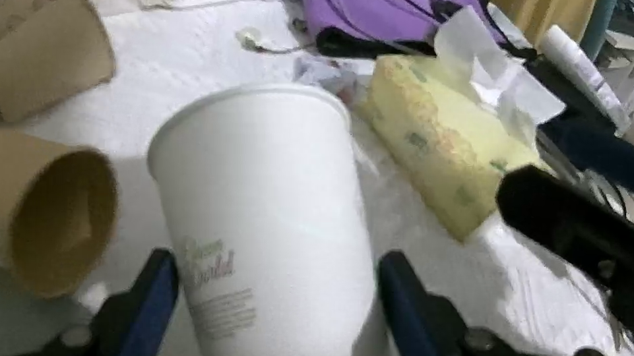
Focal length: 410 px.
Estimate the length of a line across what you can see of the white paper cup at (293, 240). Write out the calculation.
Real span ≈ 5.1 cm
Endpoints: (177, 261), (366, 228)
Apparent span = √((366 - 177)² + (261 - 228)²) = 192 px
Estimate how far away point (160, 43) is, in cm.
32.6
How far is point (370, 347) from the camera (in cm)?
9.3
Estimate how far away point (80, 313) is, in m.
0.17
